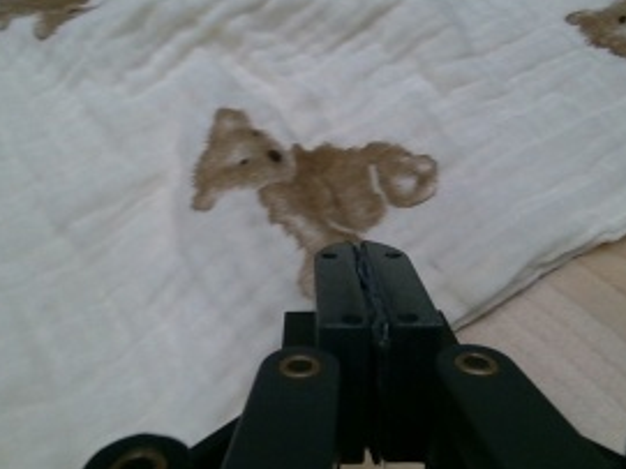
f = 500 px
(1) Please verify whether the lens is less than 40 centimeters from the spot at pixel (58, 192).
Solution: Yes.
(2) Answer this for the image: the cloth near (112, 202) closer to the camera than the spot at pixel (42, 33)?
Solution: Yes.
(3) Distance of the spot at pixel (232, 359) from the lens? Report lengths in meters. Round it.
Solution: 0.14 meters.
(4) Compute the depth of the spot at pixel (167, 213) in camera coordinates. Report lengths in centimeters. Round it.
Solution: 16 centimeters.
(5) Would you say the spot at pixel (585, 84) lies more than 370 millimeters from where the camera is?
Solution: No.
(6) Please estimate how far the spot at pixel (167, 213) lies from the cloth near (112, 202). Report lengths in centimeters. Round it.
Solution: 2 centimeters.
